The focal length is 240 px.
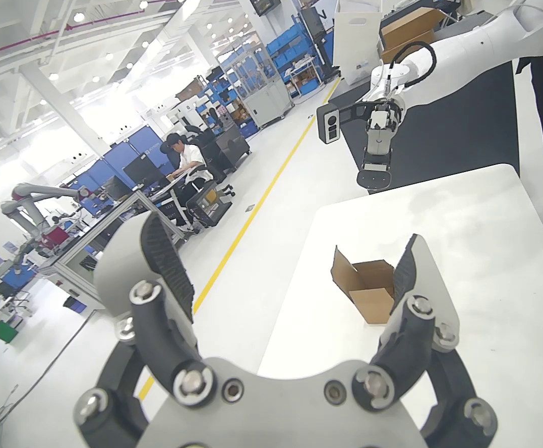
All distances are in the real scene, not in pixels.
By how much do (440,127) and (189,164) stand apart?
9.983 feet

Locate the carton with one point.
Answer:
(368, 286)

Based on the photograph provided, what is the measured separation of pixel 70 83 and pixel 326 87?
6593 millimetres

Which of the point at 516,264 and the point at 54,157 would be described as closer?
the point at 516,264

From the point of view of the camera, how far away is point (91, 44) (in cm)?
567.6

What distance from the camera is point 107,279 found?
79 millimetres

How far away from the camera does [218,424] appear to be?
0.053 m

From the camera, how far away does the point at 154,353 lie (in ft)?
0.213

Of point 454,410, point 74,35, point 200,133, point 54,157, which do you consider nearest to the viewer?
point 454,410

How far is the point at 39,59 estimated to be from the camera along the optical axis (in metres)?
5.203

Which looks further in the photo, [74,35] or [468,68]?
[74,35]

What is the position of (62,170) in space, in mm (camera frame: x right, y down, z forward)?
(-5364, -1361, 6154)

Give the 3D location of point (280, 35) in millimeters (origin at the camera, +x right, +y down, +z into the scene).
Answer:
(214, -4912, 6096)

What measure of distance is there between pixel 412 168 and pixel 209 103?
4.932 metres

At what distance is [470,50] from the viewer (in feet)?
1.329

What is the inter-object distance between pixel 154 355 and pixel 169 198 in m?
3.618

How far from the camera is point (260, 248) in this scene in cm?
224.2

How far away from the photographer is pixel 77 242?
2.497 meters
